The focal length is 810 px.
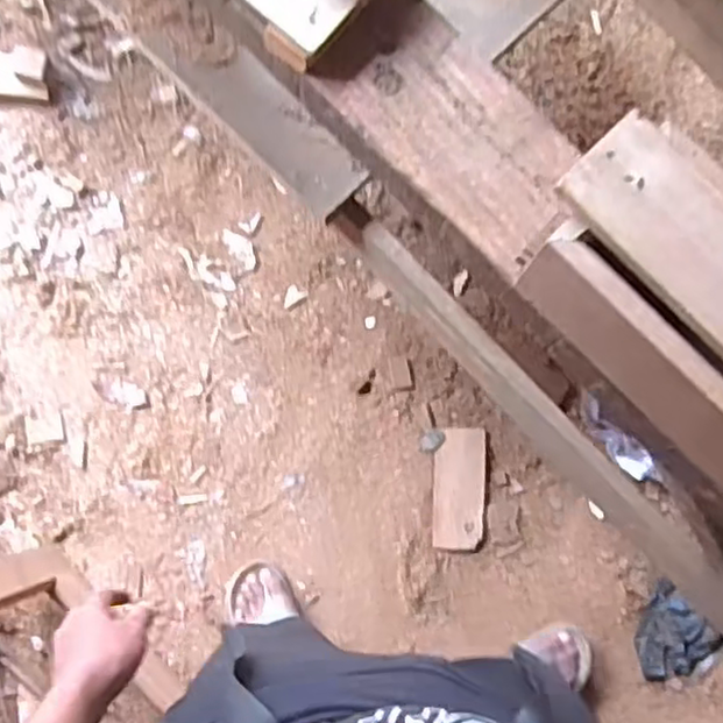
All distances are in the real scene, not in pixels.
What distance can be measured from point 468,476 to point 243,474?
40.4 centimetres

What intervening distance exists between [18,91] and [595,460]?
1.170 m

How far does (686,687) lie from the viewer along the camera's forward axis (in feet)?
4.560

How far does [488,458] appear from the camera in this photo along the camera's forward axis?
1.457 m

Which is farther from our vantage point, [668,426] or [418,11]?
[418,11]

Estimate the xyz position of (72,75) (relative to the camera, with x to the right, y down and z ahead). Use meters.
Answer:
(-0.504, -0.483, 1.524)

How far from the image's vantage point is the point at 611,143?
0.672 metres

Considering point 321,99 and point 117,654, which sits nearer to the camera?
point 117,654

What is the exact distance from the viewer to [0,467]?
1381mm

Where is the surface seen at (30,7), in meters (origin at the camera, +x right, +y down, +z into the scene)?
(-0.578, -0.599, 1.546)

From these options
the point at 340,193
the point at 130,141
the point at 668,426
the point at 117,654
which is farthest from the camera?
the point at 130,141

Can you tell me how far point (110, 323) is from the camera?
1470 mm

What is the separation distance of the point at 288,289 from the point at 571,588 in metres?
0.743

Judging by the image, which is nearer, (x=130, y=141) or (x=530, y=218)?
(x=530, y=218)

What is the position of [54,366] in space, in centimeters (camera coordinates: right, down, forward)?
(-54.1, 1.7, 144.3)

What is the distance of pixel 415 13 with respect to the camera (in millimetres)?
841

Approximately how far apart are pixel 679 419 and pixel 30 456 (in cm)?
110.2

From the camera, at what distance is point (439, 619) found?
139.7 cm

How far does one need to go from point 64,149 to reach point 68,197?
8.3 centimetres

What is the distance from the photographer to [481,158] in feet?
2.657

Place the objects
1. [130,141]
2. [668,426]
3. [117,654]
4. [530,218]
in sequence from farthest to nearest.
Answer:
[130,141]
[530,218]
[668,426]
[117,654]

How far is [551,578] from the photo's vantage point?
1.434 metres

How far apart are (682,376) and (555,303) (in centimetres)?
12.2
